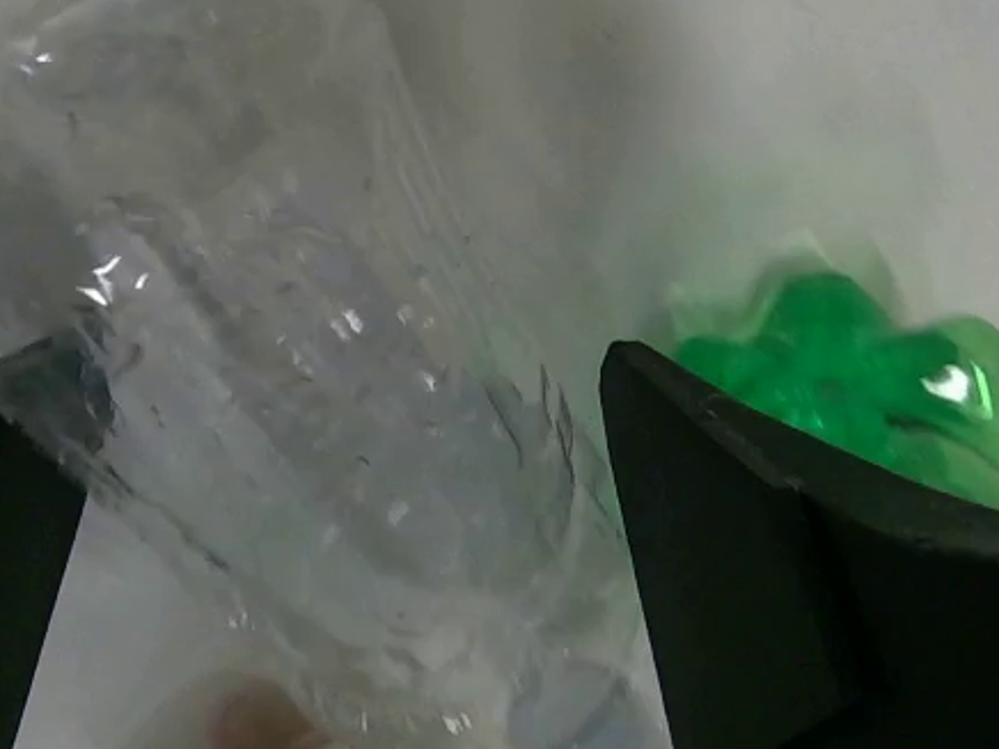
To be in line with the green bottle at (858, 372), the fingertips should slide 8.5 centimeters to the right.
